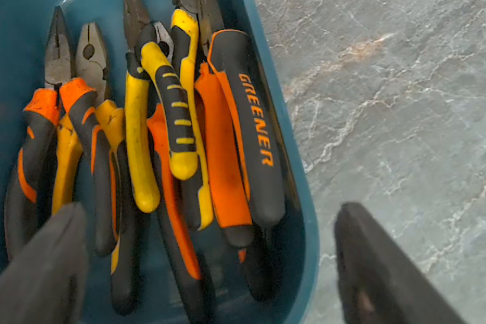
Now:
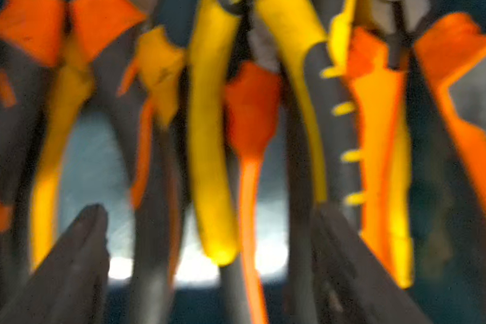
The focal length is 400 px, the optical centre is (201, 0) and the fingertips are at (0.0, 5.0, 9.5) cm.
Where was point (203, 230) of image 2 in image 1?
[137, 192]
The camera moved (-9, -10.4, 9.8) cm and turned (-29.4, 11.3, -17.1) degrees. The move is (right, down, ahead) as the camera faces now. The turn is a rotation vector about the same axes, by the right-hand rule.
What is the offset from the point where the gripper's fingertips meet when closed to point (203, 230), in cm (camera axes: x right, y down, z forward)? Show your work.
Same point in image 1: (137, 192)
Lens distortion: small
Without the rotation = (137, 192) rotated by (29.4, -11.3, 17.1) degrees = (38, -57)
Parallax in y = -57 − 230 = -287 px
Pixels from centre = -57 − 0 = -57 px
Depth = (focal length × move down − pixels from centre × move ahead) / parallax = (400 × (-10.4) − (-57) × 9.8) / (-287) = (-4160 − (-558.6)) / (-287) = -3601.4 / (-287) = 12.5 cm
Right of the camera ≈ 0.1 cm
Down from the camera ≈ 6.7 cm
From the fingertips = (right, down, depth) − fingertips = (0.1, 6.7, 12.5) − (0.0, 5.0, 9.5) = (0.1, 1.7, 3.0) cm
Between the fingers? no
